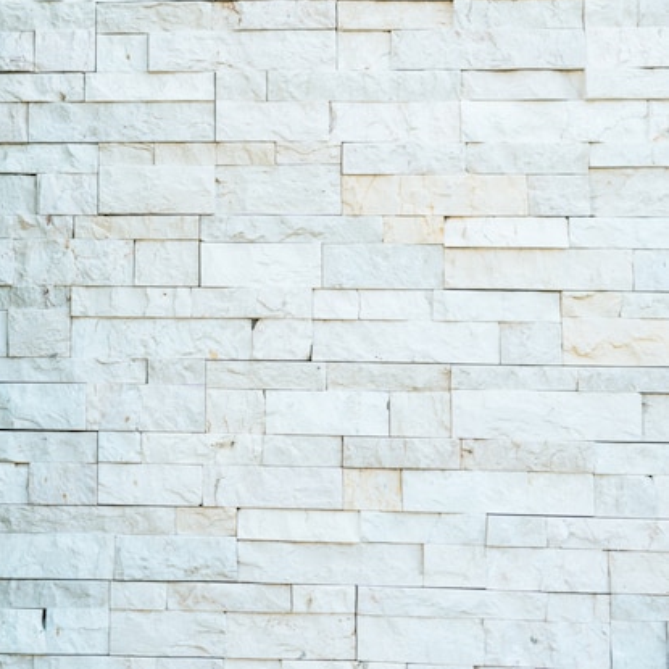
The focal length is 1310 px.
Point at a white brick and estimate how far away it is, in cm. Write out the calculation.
Pixel: (489, 49)
Edge pixels: (392, 49), (584, 49)
Size in pixels = 584 - 392 = 192 px
Actual size: about 30.0 cm
Distance = focal length * actual size / size in pixels = 1310 * 30.0 / 192 = 204.7 cm
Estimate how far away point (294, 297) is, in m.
2.06
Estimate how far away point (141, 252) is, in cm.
207.5
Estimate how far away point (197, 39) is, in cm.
207.7
